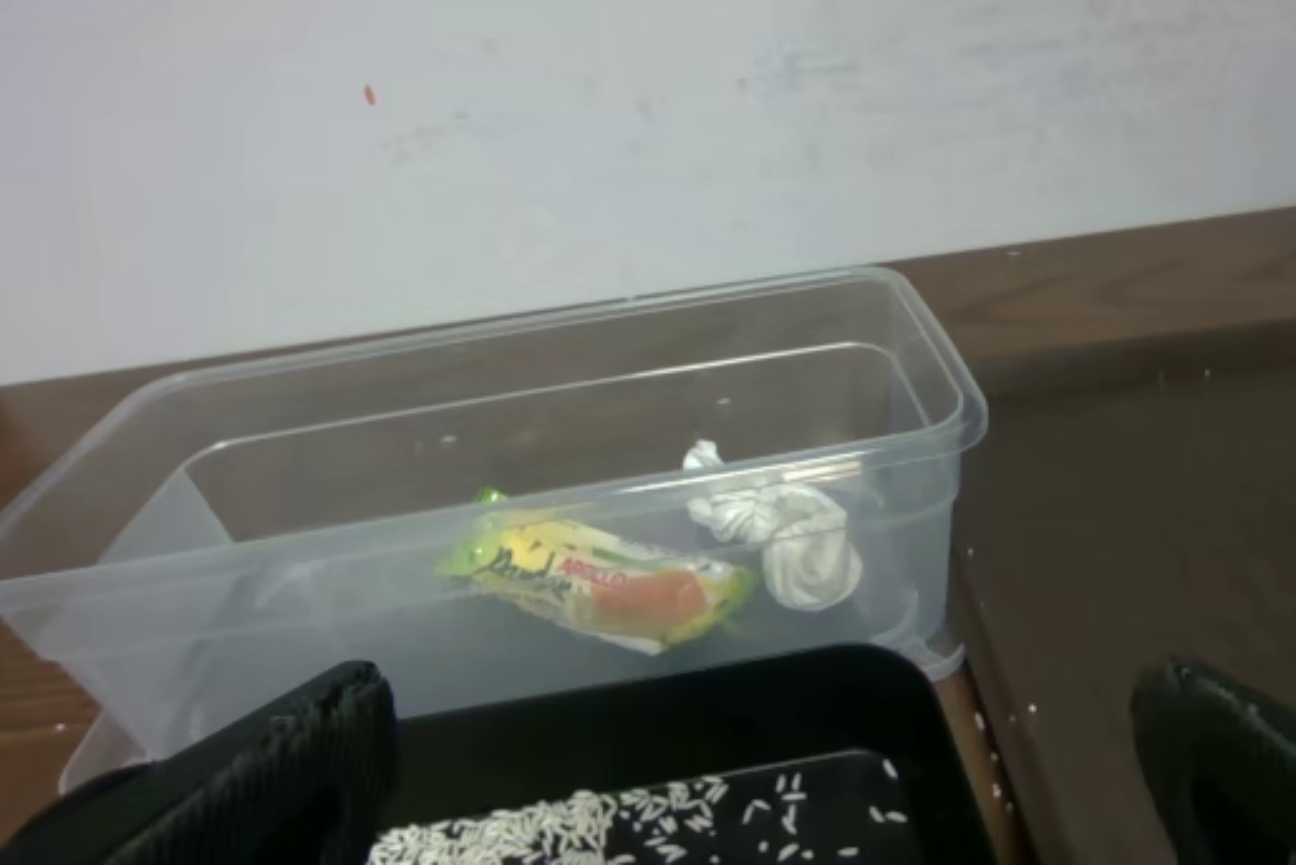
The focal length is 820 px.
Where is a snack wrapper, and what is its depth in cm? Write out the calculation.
Pixel: (639, 596)
Opposite edges: (463, 547), (728, 619)
Size in pixels = sqrt((728 - 463)^2 + (619 - 547)^2) = 275 px
Actual size: about 8.9 cm
Distance from the camera = focal length * actual size / size in pixels = 820 * 8.9 / 275 = 26.5 cm
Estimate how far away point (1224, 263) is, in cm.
55.2
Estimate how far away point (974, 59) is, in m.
0.555
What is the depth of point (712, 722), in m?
0.263
